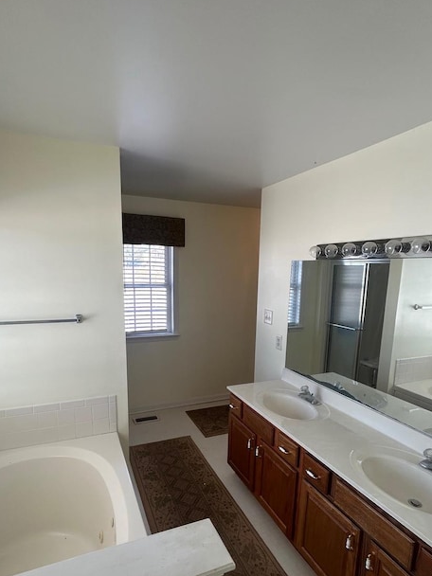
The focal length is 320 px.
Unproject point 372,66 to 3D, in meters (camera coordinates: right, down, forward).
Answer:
(0.55, -0.76, 1.26)

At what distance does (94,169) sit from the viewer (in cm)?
212

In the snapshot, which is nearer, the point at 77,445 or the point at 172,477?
the point at 77,445

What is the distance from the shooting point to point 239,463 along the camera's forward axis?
2315 mm

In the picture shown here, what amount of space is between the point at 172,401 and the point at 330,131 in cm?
319

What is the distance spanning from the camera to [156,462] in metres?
2.64

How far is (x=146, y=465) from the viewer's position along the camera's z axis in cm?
260

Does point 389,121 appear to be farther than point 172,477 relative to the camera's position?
No

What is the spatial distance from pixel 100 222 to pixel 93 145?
46cm

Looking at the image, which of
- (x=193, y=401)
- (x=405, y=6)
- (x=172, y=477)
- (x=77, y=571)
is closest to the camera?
(x=77, y=571)

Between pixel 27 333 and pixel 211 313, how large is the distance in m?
2.30

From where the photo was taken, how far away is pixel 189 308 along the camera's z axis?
3.84 meters

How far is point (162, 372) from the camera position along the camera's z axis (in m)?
3.73

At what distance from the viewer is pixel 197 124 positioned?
5.80 feet

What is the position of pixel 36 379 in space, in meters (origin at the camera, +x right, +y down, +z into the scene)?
(-1.17, 0.61, 1.99)

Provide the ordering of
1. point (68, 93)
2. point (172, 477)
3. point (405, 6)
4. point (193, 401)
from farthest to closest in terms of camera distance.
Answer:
point (193, 401)
point (172, 477)
point (68, 93)
point (405, 6)

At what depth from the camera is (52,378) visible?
2.03 meters

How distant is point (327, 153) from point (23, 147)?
1813mm

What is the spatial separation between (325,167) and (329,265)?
2.18 ft

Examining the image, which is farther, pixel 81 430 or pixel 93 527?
pixel 81 430

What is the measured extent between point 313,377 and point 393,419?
676 millimetres

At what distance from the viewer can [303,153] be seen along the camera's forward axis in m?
2.13

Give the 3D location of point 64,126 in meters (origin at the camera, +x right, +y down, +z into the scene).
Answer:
(-0.82, -0.85, 1.85)
